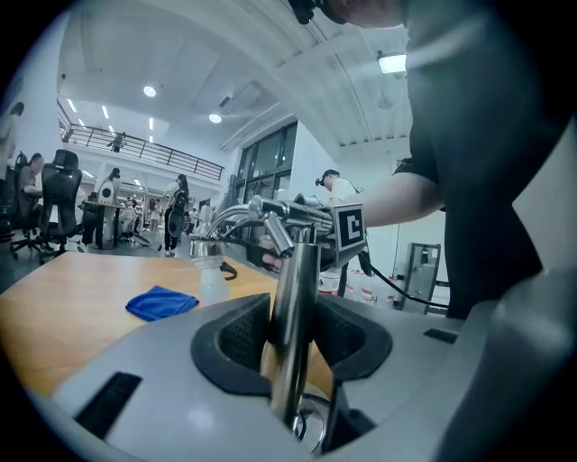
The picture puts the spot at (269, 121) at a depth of 399 cm.
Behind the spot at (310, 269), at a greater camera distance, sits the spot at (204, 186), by 486 cm.
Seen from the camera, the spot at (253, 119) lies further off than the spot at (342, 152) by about 132 cm.
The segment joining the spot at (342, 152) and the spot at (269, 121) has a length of 315 cm.
